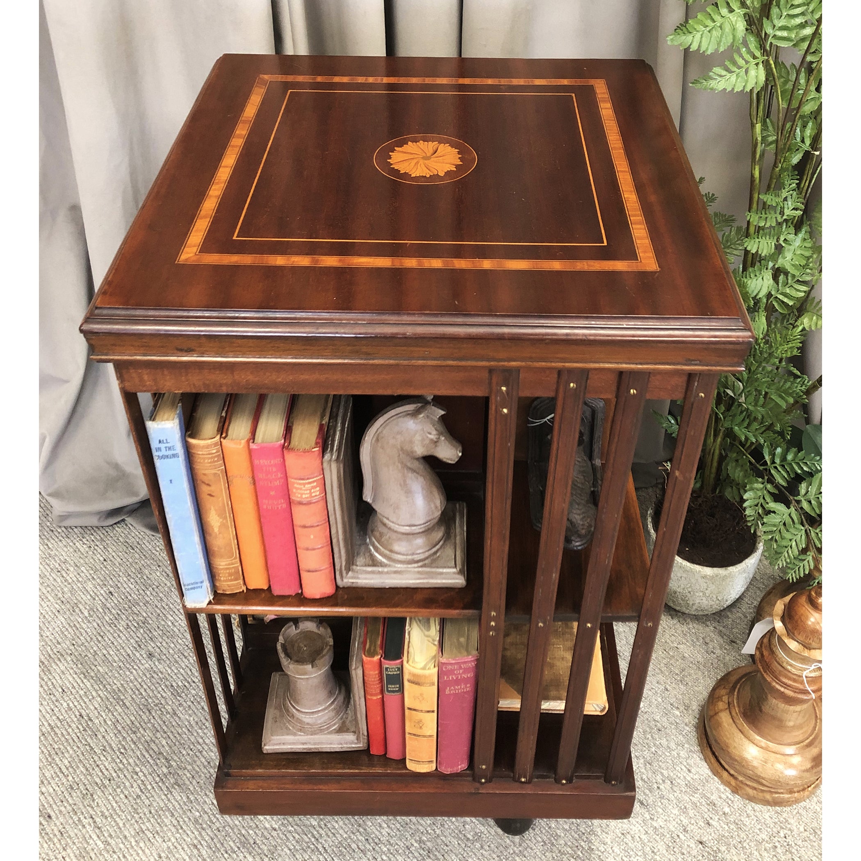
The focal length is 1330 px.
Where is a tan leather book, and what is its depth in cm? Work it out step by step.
Location: (214, 491)
Edge pixels: (201, 394), (226, 591)
Size in the image = sqrt((226 - 201)**2 + (591 - 394)**2) = 199 px
Actual size ~ 19.6 cm
Distance from the camera = focal length * actual size / size in the image = 1330 * 19.6 / 199 = 131.0 cm
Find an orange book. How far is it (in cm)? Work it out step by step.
Location: (310, 493)
Edge pixels: (305, 394), (315, 596)
Size in the image = sqrt((315 - 305)**2 + (596 - 394)**2) = 202 px
Actual size ~ 20.2 cm
Distance from the camera = focal length * actual size / size in the image = 1330 * 20.2 / 202 = 133.0 cm
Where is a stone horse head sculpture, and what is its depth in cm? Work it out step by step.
Location: (406, 481)
Edge pixels: (402, 564), (411, 399)
Size in the image = sqrt((411 - 402)**2 + (564 - 399)**2) = 165 px
Actual size ~ 17.3 cm
Distance from the camera = focal length * actual size / size in the image = 1330 * 17.3 / 165 = 139.4 cm
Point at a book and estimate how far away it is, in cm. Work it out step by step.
Location: (179, 497)
Edge pixels: (162, 393), (198, 605)
Size in the image = sqrt((198 - 162)**2 + (605 - 393)**2) = 215 px
Actual size ~ 20.9 cm
Distance from the camera = focal length * actual size / size in the image = 1330 * 20.9 / 215 = 129.3 cm
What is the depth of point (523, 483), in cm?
153.0
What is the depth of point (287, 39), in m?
1.65
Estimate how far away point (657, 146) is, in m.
1.37
